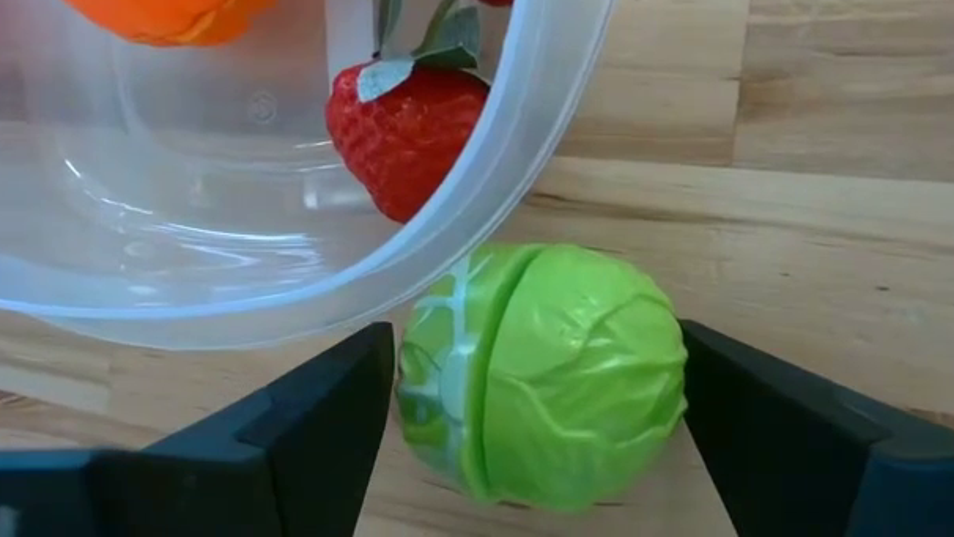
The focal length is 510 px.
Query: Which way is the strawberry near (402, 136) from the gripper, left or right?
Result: Hmm, left.
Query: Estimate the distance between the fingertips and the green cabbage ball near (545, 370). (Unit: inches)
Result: 1.1 in away.
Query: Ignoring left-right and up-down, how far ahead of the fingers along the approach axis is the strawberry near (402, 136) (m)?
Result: 0.009 m from the fingertips.
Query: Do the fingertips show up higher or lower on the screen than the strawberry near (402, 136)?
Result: In the frame, the fingertips appear lower than the strawberry near (402, 136).
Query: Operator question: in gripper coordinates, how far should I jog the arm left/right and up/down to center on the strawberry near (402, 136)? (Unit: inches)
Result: It's 1.1 in to the left and 1.7 in up in the gripper's frame.
